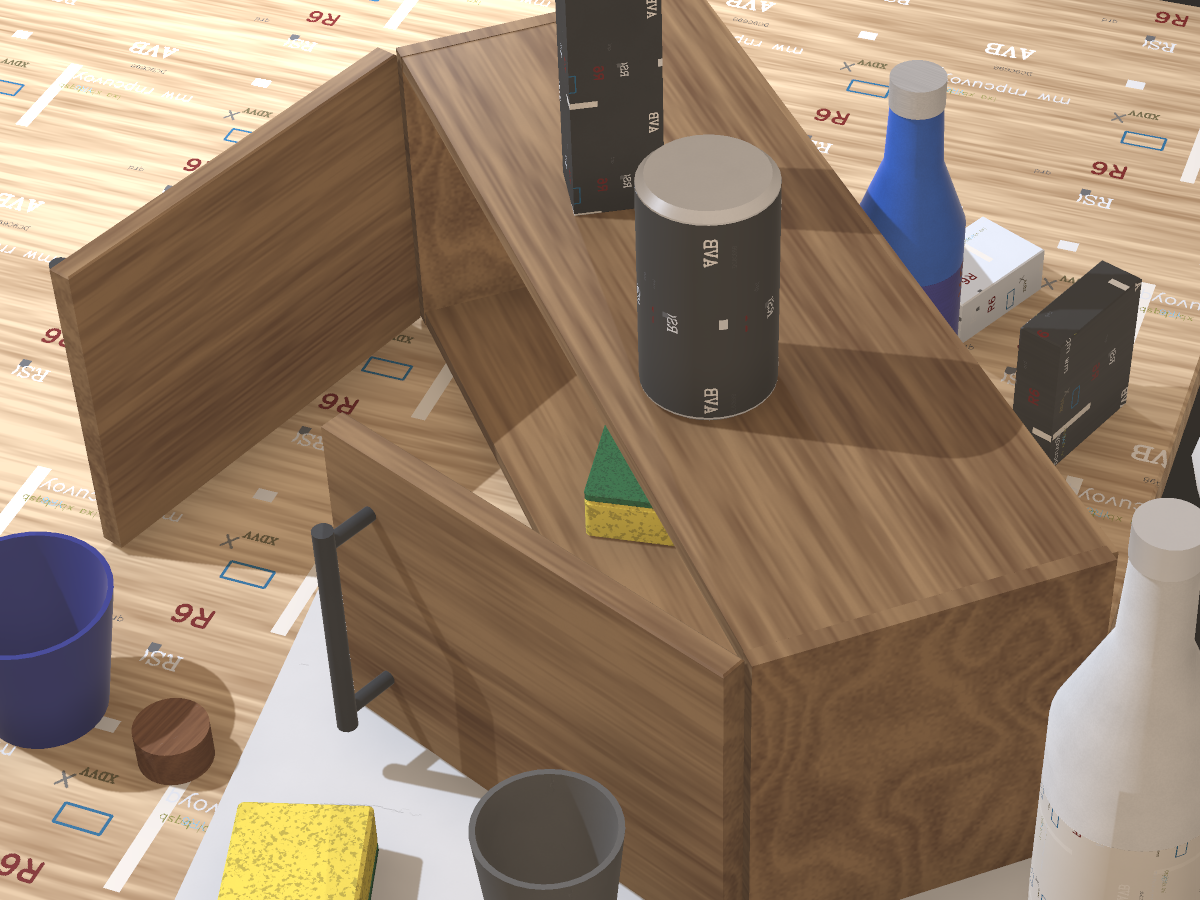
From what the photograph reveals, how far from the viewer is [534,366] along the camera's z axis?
1.610 metres

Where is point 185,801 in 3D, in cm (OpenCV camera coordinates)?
(-20.7, 17.6, 138.3)

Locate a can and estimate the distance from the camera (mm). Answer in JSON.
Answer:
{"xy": [708, 275], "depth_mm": 1232}

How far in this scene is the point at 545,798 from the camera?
125.6 centimetres

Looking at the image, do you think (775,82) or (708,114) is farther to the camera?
(775,82)

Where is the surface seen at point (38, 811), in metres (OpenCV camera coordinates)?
(-0.281, 0.181, 1.381)

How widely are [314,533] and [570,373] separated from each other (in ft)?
1.140

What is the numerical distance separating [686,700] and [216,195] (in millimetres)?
426

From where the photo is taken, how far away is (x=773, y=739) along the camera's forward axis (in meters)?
1.211

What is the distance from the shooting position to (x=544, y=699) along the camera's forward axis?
1.288 metres

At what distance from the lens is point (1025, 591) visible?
3.965 feet

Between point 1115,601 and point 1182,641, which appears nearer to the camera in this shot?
point 1182,641

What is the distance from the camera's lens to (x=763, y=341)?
50.09 inches

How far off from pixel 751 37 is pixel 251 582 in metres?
0.597

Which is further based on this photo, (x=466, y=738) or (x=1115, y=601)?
(x=1115, y=601)

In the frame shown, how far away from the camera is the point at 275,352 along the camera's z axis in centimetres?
155.5

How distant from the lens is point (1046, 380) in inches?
59.29

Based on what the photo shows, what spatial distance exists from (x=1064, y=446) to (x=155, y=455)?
504 millimetres
